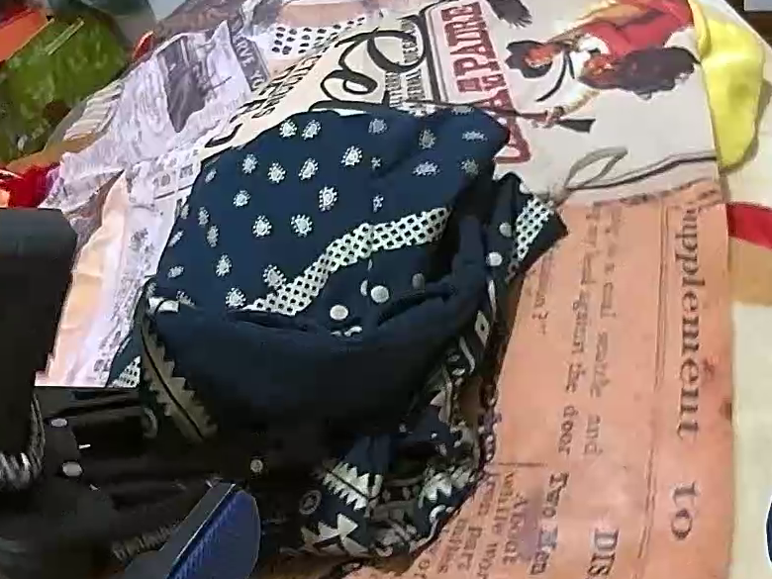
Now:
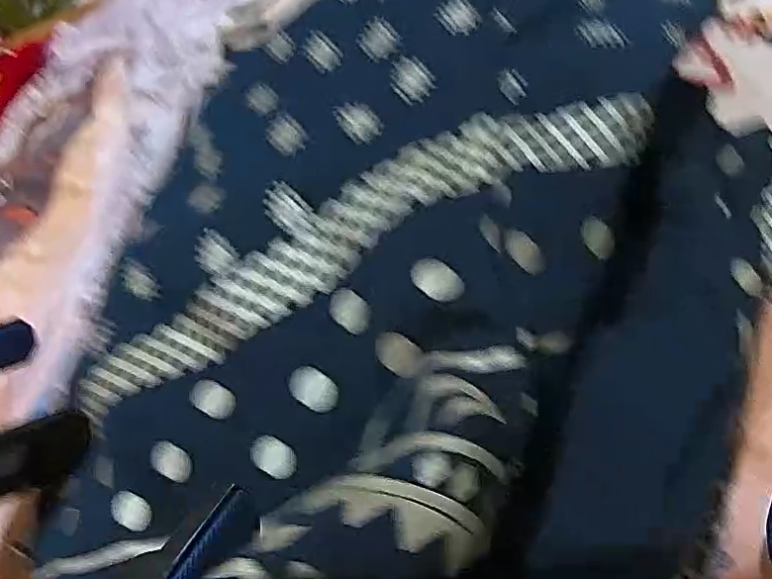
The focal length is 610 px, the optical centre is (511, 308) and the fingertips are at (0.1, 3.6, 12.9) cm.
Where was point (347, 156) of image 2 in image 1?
[289, 243]
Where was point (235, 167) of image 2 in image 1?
[216, 253]
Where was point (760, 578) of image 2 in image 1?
[518, 421]
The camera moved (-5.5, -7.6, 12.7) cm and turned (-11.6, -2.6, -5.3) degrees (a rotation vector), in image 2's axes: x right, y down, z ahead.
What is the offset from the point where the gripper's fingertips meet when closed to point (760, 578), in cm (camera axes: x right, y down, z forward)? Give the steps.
In image 1: (518, 421)
Lens distortion: too large to triangulate
Estimated depth ≈ 14.4 cm
Right of the camera ≈ 6.8 cm
Down from the camera ≈ 7.3 cm
Offset = (right, down, depth) − fingertips = (6.8, 7.3, 14.4) − (0.1, 3.6, 12.9) = (6.7, 3.7, 1.5) cm
Is that point where the fingertips would close? no
